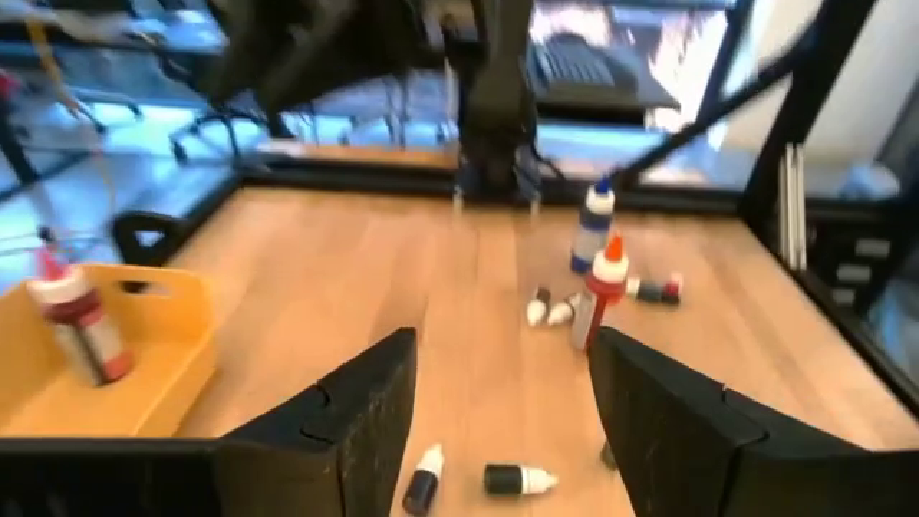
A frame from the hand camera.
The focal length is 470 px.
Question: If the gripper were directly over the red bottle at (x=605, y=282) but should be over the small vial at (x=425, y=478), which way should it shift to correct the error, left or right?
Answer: left

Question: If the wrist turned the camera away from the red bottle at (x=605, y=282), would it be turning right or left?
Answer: left

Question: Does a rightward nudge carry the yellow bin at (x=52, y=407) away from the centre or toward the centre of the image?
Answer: toward the centre

